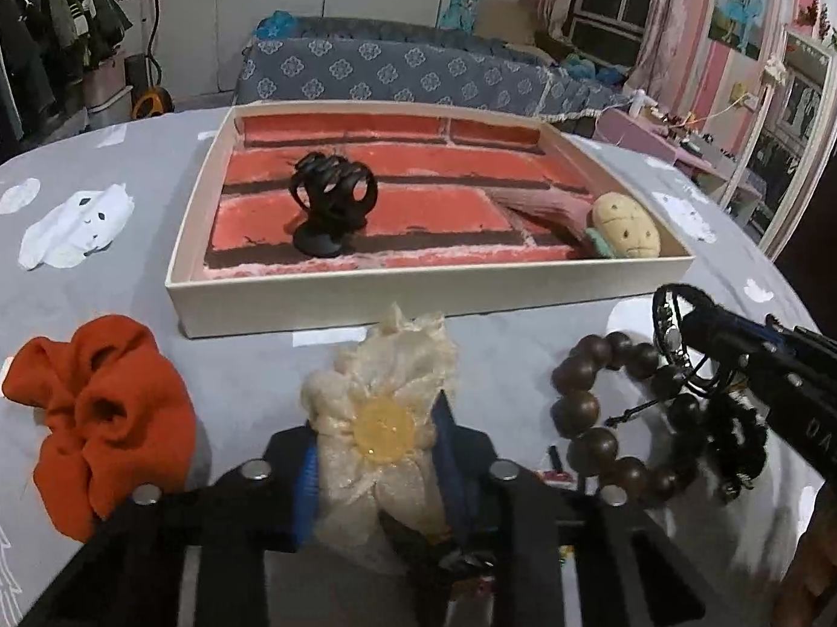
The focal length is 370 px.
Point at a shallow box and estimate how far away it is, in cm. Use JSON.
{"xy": [499, 150], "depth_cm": 34.6}
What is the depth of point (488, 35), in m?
2.693
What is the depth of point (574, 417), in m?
0.135
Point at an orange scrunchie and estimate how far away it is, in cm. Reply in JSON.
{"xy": [120, 417], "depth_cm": 8.4}
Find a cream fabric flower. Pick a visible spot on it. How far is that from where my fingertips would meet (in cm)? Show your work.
Where the fingertips would meet: at (376, 400), depth: about 13.1 cm
Cream fabric flower: at (368, 409), depth: about 10.0 cm
Ahead = object depth - fingertip depth = 10.0 - 13.1 = -3.1 cm
Right of the fingertips: about -0.2 cm
Down from the fingertips: about -0.5 cm
Straight-line distance = sqrt(ahead^2 + right^2 + down^2) = sqrt((-3.1)^2 + (-0.2)^2 + (-0.5)^2) = 3.1 cm
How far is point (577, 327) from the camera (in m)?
0.186
